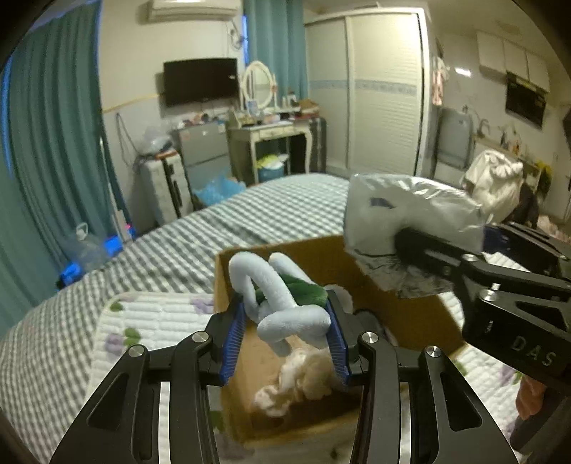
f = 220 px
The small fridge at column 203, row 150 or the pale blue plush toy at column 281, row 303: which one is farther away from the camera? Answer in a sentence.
Between the small fridge at column 203, row 150 and the pale blue plush toy at column 281, row 303, the more distant from the lens is the small fridge.
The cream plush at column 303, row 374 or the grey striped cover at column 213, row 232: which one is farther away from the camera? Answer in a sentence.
Between the cream plush at column 303, row 374 and the grey striped cover at column 213, row 232, the more distant from the lens is the grey striped cover.
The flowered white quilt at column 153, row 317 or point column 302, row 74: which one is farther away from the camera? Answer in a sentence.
Between the flowered white quilt at column 153, row 317 and point column 302, row 74, the more distant from the lens is point column 302, row 74.
